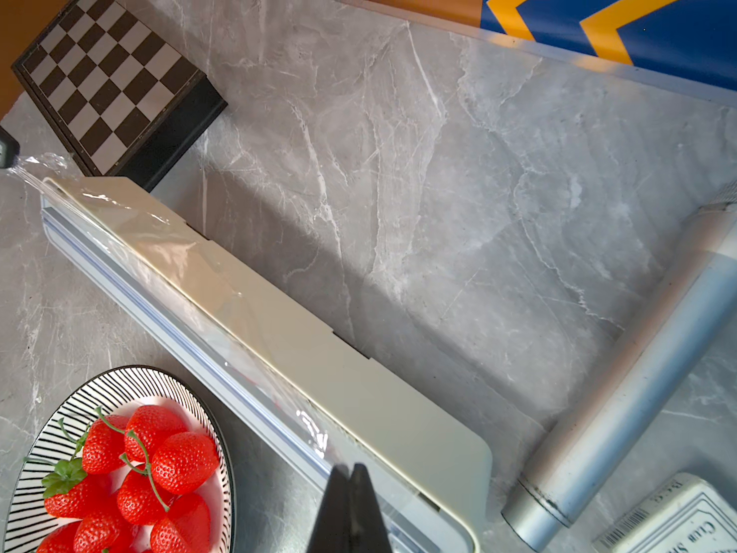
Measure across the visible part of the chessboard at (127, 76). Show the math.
Real size ≈ 15.8 cm
Edges: (65, 145), (162, 38)
Size in pixels = √((162 − 65)² + (145 − 38)²) = 144 px
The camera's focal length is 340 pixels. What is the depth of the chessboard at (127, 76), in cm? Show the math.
Depth = focal length × real size ÷ size in pixels = 340 × 15.8 ÷ 144 = 37.3 cm
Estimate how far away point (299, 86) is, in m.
0.36
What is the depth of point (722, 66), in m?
0.25
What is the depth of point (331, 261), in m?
0.29
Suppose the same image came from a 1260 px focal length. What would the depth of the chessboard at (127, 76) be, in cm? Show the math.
Depth = focal length × real size ÷ size in pixels = 1260 × 15.8 ÷ 144 = 138.2 cm
